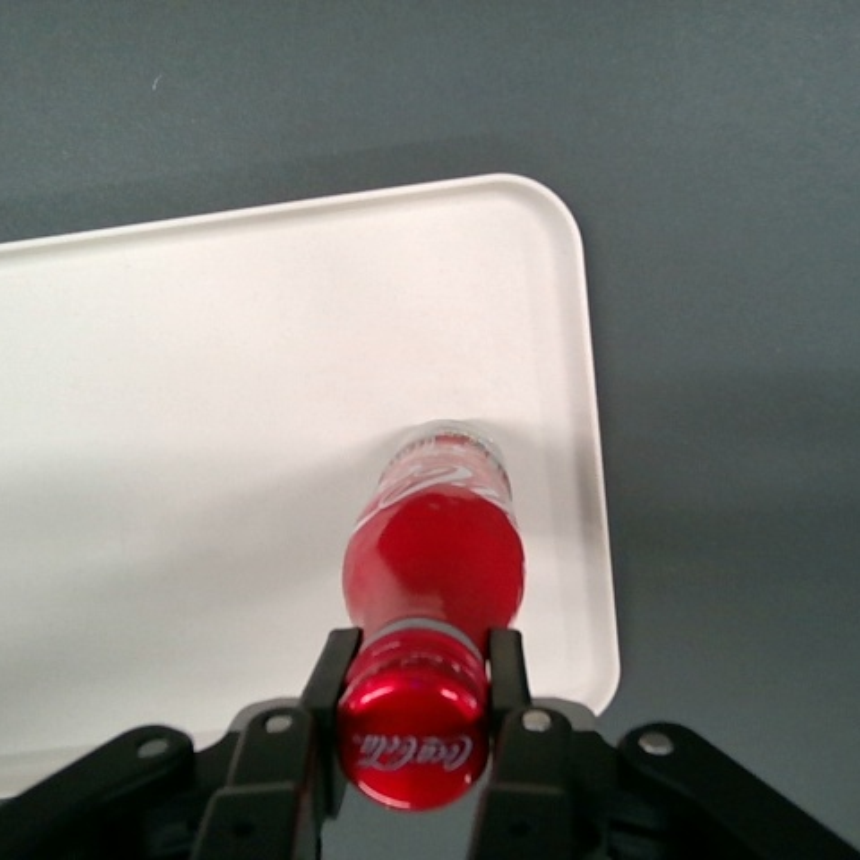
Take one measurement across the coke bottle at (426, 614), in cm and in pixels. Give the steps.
Physical size ≈ 4.0 cm
Edges: (348, 612), (511, 618)
Apparent size = sqrt((511 - 348)^2 + (618 - 612)^2) = 163 px
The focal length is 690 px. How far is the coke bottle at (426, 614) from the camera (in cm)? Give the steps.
Depth = focal length * physical size / apparent size = 690 * 4.0 / 163 = 16.9 cm
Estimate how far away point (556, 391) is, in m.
0.314
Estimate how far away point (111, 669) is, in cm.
34.2
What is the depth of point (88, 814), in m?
0.089
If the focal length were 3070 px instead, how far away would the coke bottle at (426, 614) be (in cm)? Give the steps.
Depth = focal length * physical size / apparent size = 3070 * 4.0 / 163 = 75.3 cm
